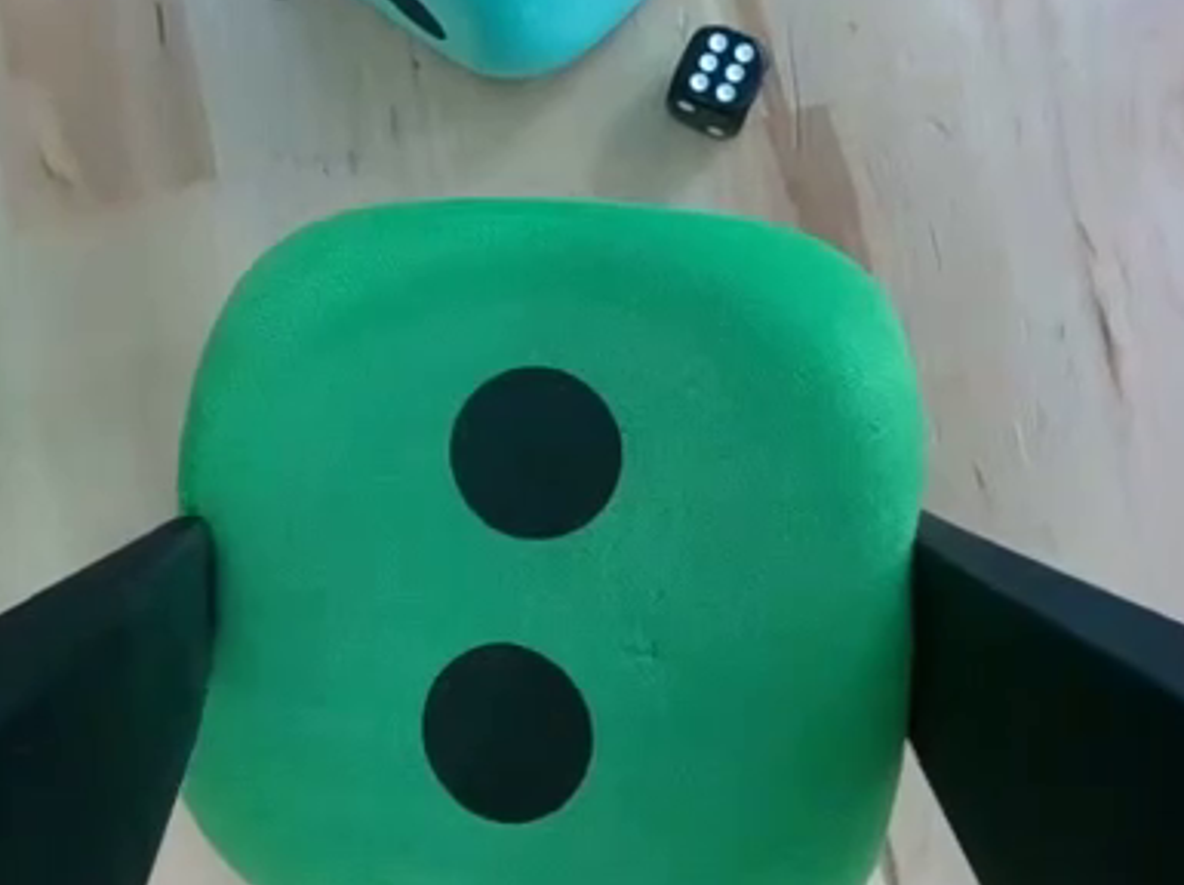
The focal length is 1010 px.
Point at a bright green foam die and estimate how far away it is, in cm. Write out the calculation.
Location: (552, 468)
Edge pixels: (222, 579), (905, 579)
Apparent size = 905 - 222 = 683 px
Actual size ≈ 6.3 cm
Depth = focal length · actual size / apparent size = 1010 · 6.3 / 683 = 9.3 cm
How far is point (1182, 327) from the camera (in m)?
0.142
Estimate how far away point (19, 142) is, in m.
0.167
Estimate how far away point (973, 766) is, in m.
0.088
